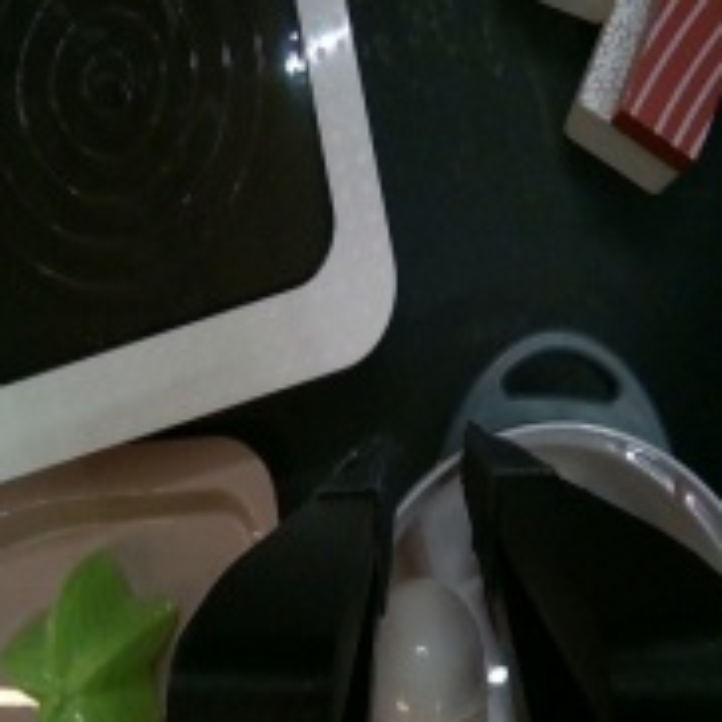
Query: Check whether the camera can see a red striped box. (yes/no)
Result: yes
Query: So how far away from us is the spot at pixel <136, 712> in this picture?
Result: 20.0cm
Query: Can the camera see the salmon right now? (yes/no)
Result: no
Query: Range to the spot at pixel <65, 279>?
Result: 20.1cm
